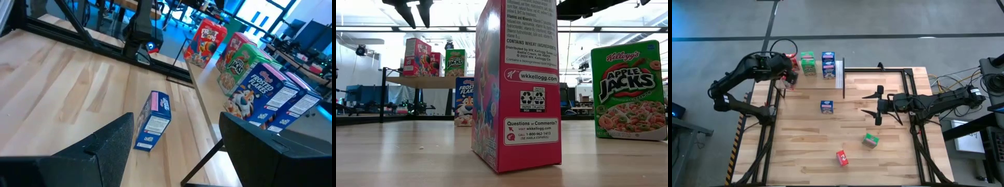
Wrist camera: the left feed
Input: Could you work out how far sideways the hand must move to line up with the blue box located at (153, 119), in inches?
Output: 1.3 in to the left
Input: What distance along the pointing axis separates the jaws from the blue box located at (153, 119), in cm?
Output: 18.7 cm
